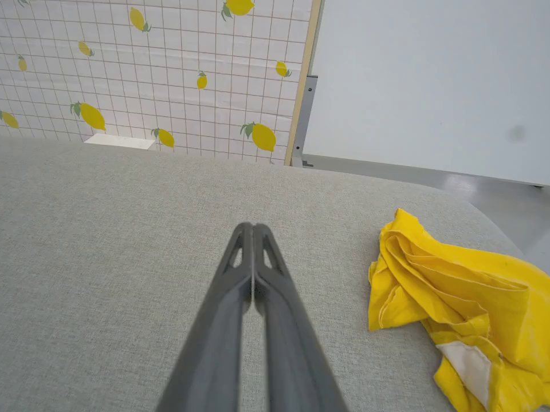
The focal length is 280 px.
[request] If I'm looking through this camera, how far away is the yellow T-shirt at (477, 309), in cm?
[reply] The camera is 21.8 cm from the yellow T-shirt at (477, 309).
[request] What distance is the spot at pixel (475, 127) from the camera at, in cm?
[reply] Around 109.4 cm.
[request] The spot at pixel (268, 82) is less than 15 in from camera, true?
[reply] no
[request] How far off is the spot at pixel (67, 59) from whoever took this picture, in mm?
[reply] Depth: 788 mm.
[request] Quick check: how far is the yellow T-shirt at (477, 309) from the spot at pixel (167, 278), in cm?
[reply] Around 24.3 cm, point to point.
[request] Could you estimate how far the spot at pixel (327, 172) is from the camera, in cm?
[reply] Maybe 47.2 cm.
